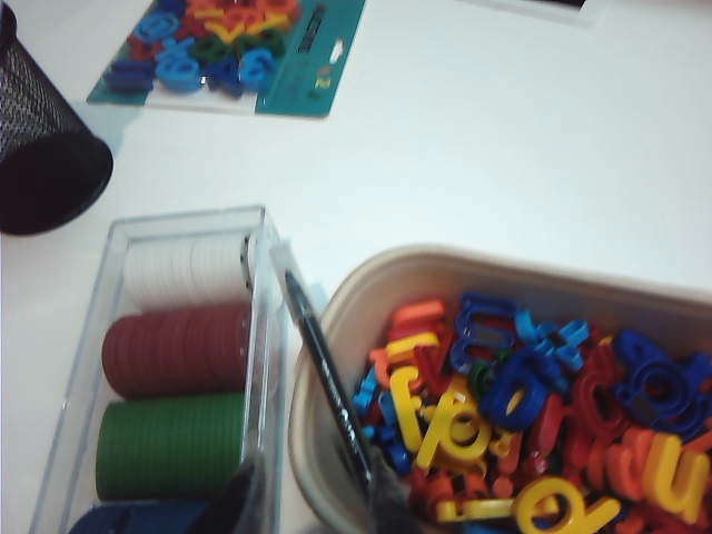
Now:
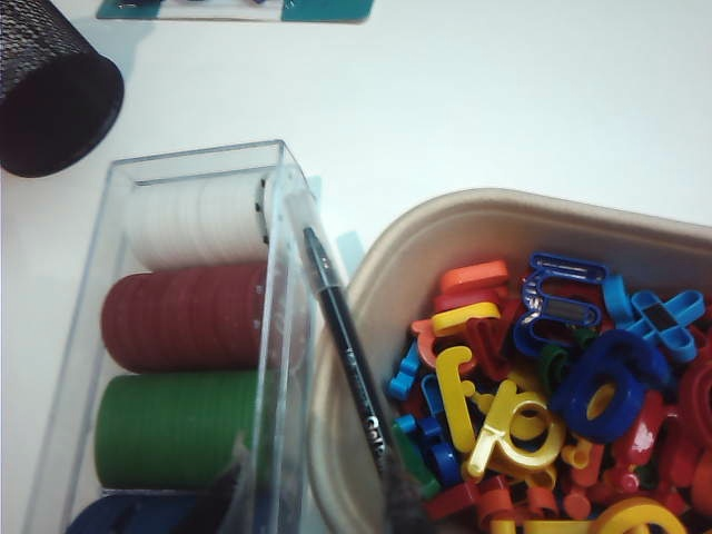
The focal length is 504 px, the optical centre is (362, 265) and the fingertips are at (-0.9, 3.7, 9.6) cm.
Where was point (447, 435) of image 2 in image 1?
[400, 439]
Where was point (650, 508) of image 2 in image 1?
[556, 482]
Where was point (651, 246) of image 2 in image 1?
[547, 285]
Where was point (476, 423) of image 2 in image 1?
[422, 429]
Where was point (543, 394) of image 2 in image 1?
[473, 401]
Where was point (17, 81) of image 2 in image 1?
[16, 146]
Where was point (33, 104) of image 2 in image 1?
[34, 170]
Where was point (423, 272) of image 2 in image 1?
[378, 310]
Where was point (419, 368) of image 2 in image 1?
[376, 387]
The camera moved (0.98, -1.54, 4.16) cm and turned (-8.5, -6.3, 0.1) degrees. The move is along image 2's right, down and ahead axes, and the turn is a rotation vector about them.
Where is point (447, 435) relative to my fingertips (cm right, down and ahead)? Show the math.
Match in image 1: (400, 439)
Lens distortion: small
With the camera's turn undone = (400, 439) rotated by (8.5, 6.3, -0.1) degrees = (454, 360)
Shift in y = 360 - 435 = -75 px
Pixels from centre = 360 - 265 = 95 px
Depth = (focal length × move down - pixels from centre × move ahead) / shift = (504 × (-1.54) - 95 × 4.16) / (-75) = (-776.16 - 395.2) / (-75) = -1171.36 / (-75) = 15.6 cm
Right of the camera = (x - centre x) × depth / focal length = (447 - 362) × 15.6 / 504 = 2.6 cm
Down from the camera = (y - centre y) × depth / focal length = (435 - 265) × 15.6 / 504 = 5.3 cm
From the fingertips = (right, down, depth) - fingertips = (2.6, 5.3, 15.6) - (-0.9, 3.7, 9.6) = (3.5, 1.6, 6.0) cm
If I closed now, would that point be between the fingertips? no
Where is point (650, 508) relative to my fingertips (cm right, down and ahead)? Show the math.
Match in image 1: (556, 482)
Lens distortion: small
With the camera's turn undone = (556, 482) rotated by (8.5, 6.3, -0.1) degrees = (611, 406)
Shift in y = 406 - 508 = -102 px
Pixels from centre = 406 - 265 = 141 px
Depth = (focal length × move down - pixels from centre × move ahead) / shift = (504 × (-1.54) - 141 × 4.16) / (-102) = (-776.16 - 586.56) / (-102) = -1362.72 / (-102) = 13.4 cm
Right of the camera = (x - centre x) × depth / focal length = (650 - 362) × 13.4 / 504 = 7.7 cm
Down from the camera = (y - centre y) × depth / focal length = (508 - 265) × 13.4 / 504 = 6.5 cm
From the fingertips = (right, down, depth) - fingertips = (7.7, 6.5, 13.4) - (-0.9, 3.7, 9.6) = (8.6, 2.8, 3.8) cm
If I closed now, would that point be between the fingertips? no
